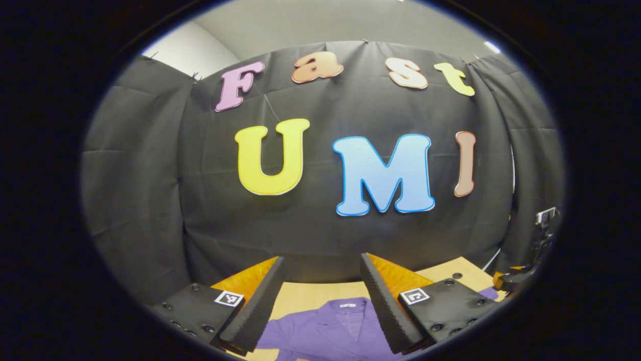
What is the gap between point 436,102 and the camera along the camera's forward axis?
46.9 centimetres

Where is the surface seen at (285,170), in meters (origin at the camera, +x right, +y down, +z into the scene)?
(-0.130, -0.042, 0.588)

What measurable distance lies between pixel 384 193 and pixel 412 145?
22.2 centimetres

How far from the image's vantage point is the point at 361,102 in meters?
0.55

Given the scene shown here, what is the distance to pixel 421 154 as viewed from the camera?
48.9cm

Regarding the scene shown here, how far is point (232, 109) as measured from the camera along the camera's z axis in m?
0.64

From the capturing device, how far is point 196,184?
65.4 cm

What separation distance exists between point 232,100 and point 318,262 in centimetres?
94.2

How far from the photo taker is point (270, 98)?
0.62 m

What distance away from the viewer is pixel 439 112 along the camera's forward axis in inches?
18.48

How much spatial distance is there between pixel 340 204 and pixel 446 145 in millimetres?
487

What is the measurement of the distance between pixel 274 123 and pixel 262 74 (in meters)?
0.37

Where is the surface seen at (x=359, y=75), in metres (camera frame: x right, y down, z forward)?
(0.166, -0.517, 0.550)

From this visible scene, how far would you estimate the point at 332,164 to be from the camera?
561 mm

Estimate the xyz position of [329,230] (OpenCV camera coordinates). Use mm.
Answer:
(32, 205, 560)

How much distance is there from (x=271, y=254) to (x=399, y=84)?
0.98 m

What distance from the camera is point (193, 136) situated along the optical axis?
0.65m

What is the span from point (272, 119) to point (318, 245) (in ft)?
1.97
